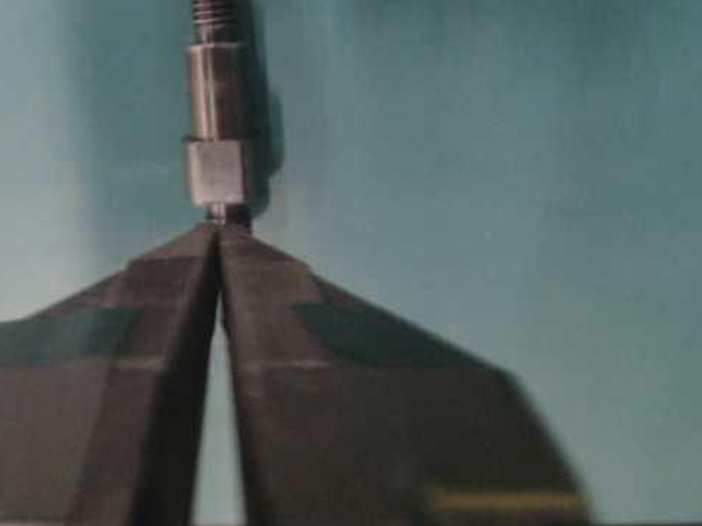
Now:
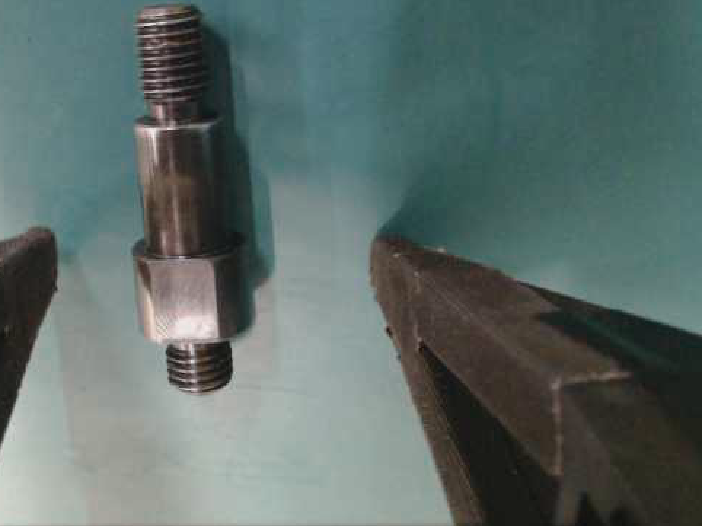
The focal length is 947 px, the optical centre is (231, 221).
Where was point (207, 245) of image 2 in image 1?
[235, 133]
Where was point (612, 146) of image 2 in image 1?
[524, 62]
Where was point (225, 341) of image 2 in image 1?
[246, 203]
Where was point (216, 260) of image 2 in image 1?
[241, 142]
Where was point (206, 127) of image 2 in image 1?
[235, 46]
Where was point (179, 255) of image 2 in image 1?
[215, 139]
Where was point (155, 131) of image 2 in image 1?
[199, 49]
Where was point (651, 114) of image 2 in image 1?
[550, 37]
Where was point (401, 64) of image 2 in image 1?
[373, 4]
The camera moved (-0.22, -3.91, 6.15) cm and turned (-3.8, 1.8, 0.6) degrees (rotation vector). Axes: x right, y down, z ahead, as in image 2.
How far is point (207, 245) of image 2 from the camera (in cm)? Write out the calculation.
Match in image 1: (235, 133)
Lens distortion: small
Corrected for the turn = (235, 133) rotated by (3.8, -1.8, -0.6) degrees = (204, 69)
Shift in y = 69 - 245 = -176 px
Pixels from centre = 69 - 221 = -152 px
Depth = (focal length * move down - pixels from centre * move ahead) / shift = (947 * (-3.91) - (-152) * 6.15) / (-176) = (-3702.77 - (-934.8)) / (-176) = -2767.97 / (-176) = 15.7 cm
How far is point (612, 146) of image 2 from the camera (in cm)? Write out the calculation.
Match in image 1: (524, 62)
Lens distortion: small
Corrected for the turn = (524, 62) rotated by (3.8, -1.8, -0.6) degrees = (493, -5)
Shift in y = -5 - 146 = -151 px
Pixels from centre = -5 - 221 = -226 px
Depth = (focal length * move down - pixels from centre * move ahead) / shift = (947 * (-3.91) - (-226) * 6.15) / (-151) = (-3702.77 - (-1389.9)) / (-151) = -2312.87 / (-151) = 15.3 cm
